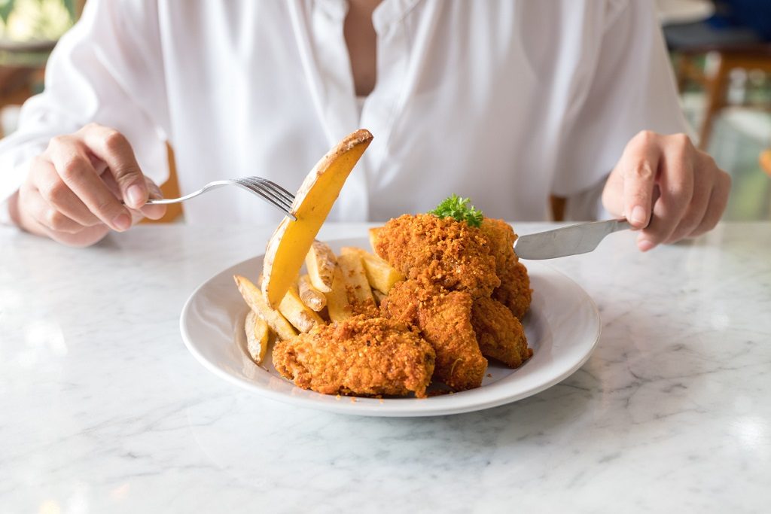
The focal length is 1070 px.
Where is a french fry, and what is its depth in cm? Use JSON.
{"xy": [309, 216], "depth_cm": 66.6}
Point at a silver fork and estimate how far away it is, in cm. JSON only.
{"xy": [246, 184], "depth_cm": 69.3}
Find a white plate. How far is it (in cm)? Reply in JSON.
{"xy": [543, 327], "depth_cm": 68.4}
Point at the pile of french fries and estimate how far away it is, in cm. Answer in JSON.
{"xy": [317, 295], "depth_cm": 66.5}
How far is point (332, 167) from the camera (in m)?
0.652
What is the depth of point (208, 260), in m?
0.854
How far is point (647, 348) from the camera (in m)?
0.698
